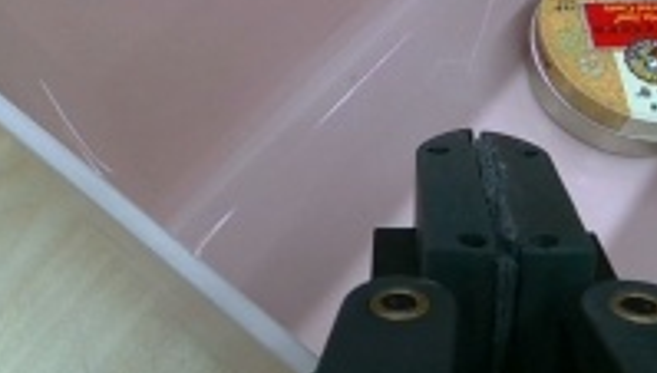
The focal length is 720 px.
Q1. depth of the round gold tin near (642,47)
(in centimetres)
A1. 21.6

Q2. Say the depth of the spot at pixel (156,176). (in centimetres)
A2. 21.0

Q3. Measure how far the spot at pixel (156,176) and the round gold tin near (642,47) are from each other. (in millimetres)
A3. 153

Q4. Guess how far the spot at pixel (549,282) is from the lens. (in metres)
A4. 0.081

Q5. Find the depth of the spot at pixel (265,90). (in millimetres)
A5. 231

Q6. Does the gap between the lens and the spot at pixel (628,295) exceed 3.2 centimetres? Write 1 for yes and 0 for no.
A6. 1

